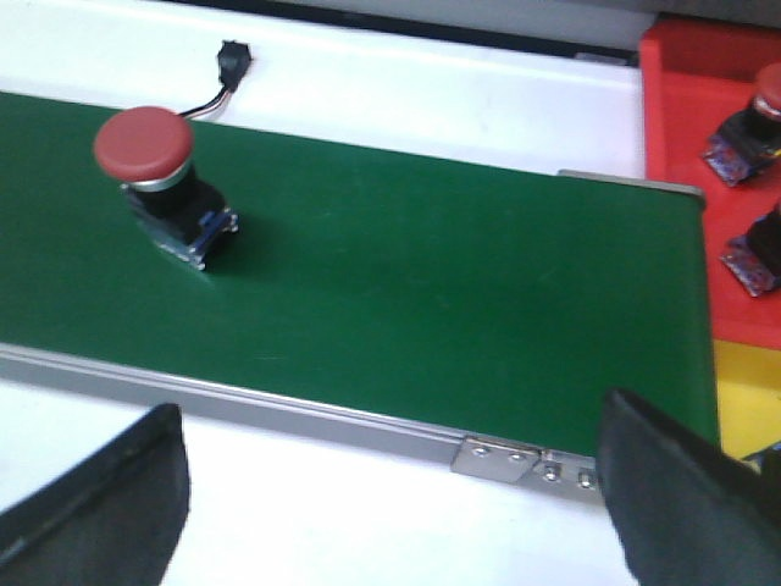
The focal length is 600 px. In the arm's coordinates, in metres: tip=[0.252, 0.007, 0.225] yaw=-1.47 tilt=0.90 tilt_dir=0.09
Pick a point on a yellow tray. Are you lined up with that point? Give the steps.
Yellow tray: at (747, 391)
Spot straight below the gripper: (394, 564)
Error right in the picture: about 0.199 m
Error up in the picture: about 0.086 m
Picture right, in the arm's axes = (cos(yaw), sin(yaw)) = (cos(-1.47), sin(-1.47)) = (0.101, -0.995)
Picture up, in the arm's axes = (-sin(yaw), cos(yaw)) = (0.995, 0.101)
Move = error right * picture right + error up * picture up = 0.199 * (0.101, -0.995) + 0.086 * (0.995, 0.101) = (0.106, -0.189) m
Target = tip + move = (0.252, 0.007) + (0.106, -0.189) = (0.358, -0.182) m
Distance to move = sqrt(0.106^2 + (-0.189)^2) = 0.217 m
Lined up (within 0.02 m)? 0.217 >= 0.02, so no
